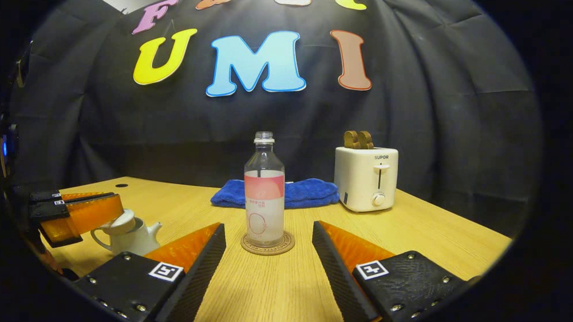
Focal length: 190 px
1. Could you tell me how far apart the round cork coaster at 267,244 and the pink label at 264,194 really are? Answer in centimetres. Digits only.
8.8
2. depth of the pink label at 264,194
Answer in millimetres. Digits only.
209
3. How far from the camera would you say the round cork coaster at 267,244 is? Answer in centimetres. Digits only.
22.5
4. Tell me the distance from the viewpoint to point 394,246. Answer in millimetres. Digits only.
202
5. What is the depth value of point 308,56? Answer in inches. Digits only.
19.4
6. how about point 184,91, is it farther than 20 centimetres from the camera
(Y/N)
Y
